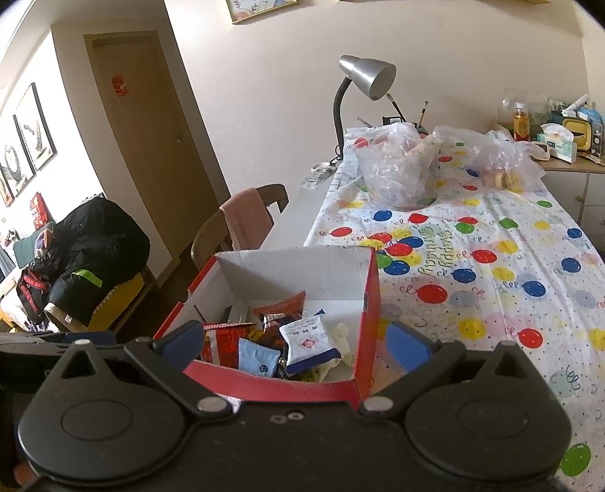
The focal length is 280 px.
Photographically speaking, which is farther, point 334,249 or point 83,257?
point 83,257

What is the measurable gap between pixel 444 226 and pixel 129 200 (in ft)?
6.56

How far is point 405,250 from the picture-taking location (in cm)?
50.8

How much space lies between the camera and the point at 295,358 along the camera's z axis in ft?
0.99

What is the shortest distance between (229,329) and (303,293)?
11.3cm

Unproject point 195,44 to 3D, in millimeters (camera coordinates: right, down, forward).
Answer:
(-441, -922, 903)

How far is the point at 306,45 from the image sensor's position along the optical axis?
33.08 inches

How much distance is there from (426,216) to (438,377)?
579 millimetres

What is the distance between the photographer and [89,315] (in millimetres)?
1257

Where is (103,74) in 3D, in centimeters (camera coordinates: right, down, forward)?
(-144.8, -136.7, 138.8)

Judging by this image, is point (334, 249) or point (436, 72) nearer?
point (334, 249)

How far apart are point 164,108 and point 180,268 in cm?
144.3

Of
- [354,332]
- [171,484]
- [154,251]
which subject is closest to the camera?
[171,484]

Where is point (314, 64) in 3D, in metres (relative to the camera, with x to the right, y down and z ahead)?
(0.063, -0.727, 0.885)

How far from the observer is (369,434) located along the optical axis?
47mm

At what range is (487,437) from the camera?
0.04 m

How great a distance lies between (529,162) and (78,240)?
2126mm

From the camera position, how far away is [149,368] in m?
0.07

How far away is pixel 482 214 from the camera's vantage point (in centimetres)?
52.4

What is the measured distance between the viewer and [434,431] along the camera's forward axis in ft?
0.14

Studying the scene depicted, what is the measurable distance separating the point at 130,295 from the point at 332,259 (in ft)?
5.50

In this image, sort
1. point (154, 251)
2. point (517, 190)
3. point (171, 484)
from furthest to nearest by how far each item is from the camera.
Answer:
point (154, 251) > point (517, 190) > point (171, 484)
